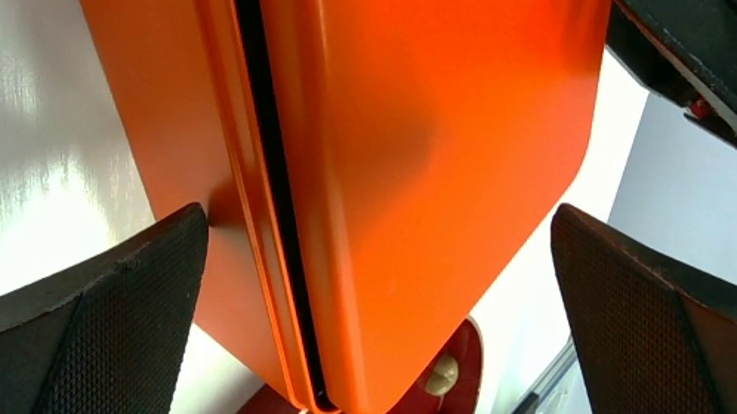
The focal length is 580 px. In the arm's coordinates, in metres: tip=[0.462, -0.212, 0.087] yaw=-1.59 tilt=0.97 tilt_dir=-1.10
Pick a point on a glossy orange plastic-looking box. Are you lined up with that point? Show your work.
Glossy orange plastic-looking box: pixel (347, 12)
Spot straight below the gripper: (379, 216)
Error right in the image: about -0.018 m
Error up in the image: about 0.058 m
Image right, in the arm's axes = (cos(yaw), sin(yaw)) = (cos(-1.59), sin(-1.59)) = (-0.019, -1.000)
Image up, in the arm's axes = (-sin(yaw), cos(yaw)) = (1.000, -0.019)
Move = error right * image right + error up * image up = -0.018 * (-0.019, -1.000) + 0.058 * (1.000, -0.019) = (0.058, 0.017) m
Goal = tip + move = (0.462, -0.212) + (0.058, 0.017) = (0.520, -0.195) m
Length of the move = sqrt(0.058^2 + 0.017^2) = 0.060 m
Lined up (within 0.02 m)? 0.060 >= 0.02, so no
